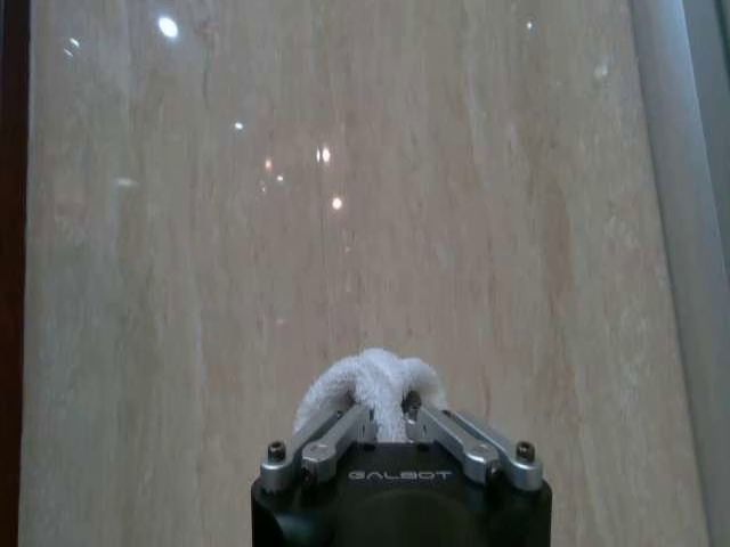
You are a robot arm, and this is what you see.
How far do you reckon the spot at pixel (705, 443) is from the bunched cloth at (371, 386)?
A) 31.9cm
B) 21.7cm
B)
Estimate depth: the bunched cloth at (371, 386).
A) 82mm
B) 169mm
B)
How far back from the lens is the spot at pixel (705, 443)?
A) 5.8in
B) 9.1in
B)
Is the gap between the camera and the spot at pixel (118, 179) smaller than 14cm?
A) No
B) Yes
A)
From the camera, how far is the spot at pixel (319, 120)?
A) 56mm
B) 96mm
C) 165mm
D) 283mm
D)
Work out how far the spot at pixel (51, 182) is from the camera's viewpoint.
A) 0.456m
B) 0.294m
B)
